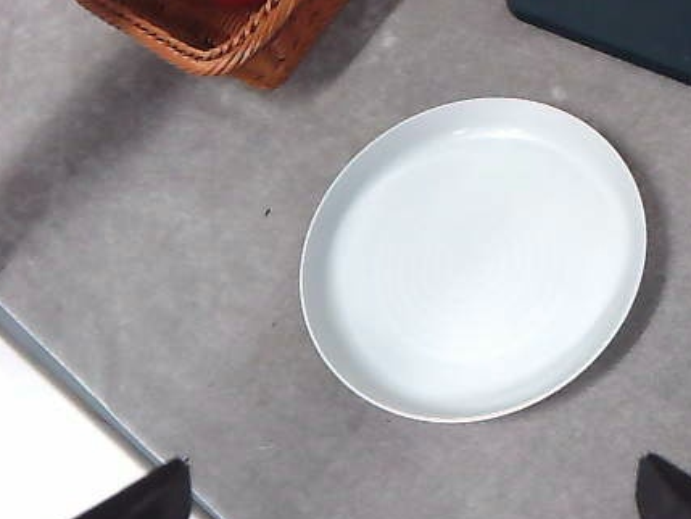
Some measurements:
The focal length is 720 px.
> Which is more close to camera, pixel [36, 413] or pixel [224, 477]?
pixel [224, 477]
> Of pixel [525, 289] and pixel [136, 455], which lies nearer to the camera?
pixel [525, 289]
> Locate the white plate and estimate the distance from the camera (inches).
[475, 260], 15.2 inches
